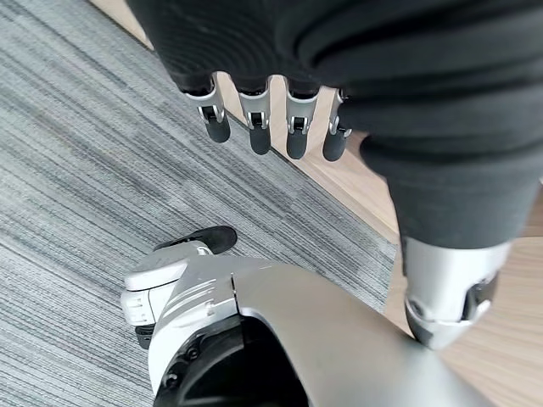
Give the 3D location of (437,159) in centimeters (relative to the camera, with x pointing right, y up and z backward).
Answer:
(3.3, 1.2, -5.5)

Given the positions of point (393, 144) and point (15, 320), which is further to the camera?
point (15, 320)

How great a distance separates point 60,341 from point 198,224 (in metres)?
0.331

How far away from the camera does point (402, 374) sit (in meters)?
0.081

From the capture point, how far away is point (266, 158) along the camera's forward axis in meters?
0.691

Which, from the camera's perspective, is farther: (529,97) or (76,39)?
(76,39)

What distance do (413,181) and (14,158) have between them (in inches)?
27.01

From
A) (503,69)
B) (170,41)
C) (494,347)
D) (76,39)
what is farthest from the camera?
(76,39)

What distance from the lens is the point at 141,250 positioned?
0.562 m

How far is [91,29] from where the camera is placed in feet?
1.837

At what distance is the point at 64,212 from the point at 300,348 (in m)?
0.602

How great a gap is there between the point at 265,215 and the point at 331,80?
617 mm

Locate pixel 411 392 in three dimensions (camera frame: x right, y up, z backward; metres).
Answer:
(0.037, -0.049, -0.075)

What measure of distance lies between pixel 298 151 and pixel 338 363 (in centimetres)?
14.0

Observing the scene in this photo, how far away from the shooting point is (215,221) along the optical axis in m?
0.626

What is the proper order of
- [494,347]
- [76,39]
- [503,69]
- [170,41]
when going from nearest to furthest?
[503,69] → [170,41] → [494,347] → [76,39]

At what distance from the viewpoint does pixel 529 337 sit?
0.434 meters

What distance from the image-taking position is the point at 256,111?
0.160 m

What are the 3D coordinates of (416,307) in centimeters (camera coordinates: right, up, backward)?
(4.3, -2.8, -8.4)

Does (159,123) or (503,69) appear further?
(159,123)

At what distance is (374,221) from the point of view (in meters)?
0.761

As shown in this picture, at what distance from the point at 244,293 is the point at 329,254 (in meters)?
0.626

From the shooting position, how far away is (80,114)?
541mm
